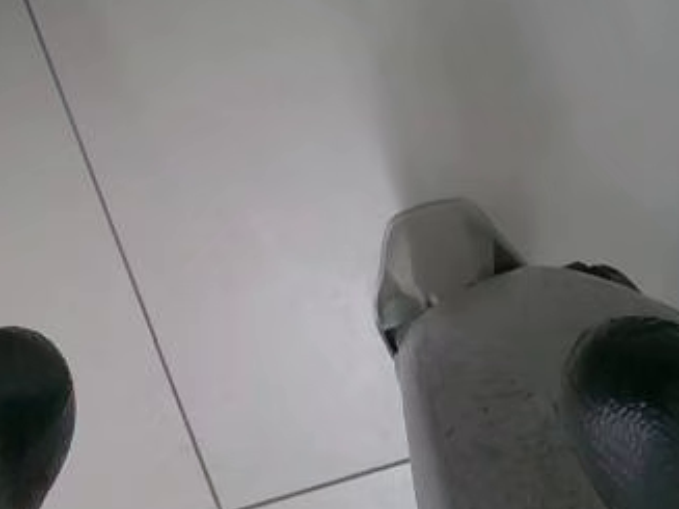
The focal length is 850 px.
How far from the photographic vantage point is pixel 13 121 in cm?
61.3

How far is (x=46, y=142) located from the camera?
0.612 metres

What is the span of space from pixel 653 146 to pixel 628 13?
3.43 inches

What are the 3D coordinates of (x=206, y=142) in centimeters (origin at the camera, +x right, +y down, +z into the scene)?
(-9.5, -7.9, 59.9)

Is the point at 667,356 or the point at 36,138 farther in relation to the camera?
the point at 36,138

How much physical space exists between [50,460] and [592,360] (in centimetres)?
6.3

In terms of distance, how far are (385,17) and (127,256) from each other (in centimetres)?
24.9

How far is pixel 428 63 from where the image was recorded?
581 millimetres

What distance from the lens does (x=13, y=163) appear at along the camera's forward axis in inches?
24.31

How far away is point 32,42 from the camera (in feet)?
1.978

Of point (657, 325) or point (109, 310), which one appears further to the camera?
point (109, 310)

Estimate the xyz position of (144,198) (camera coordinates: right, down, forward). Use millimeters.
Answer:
(-143, -41, 609)

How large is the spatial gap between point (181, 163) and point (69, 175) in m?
0.088

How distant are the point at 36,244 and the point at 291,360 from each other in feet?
0.701

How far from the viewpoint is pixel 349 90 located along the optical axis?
0.586 metres

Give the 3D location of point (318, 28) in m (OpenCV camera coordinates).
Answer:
(-0.015, -0.153, 0.583)

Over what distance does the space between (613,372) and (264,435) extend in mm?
556

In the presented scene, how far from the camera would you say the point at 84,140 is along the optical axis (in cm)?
60.8

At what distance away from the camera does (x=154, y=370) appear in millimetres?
629

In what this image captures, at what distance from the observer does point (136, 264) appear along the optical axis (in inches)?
24.31
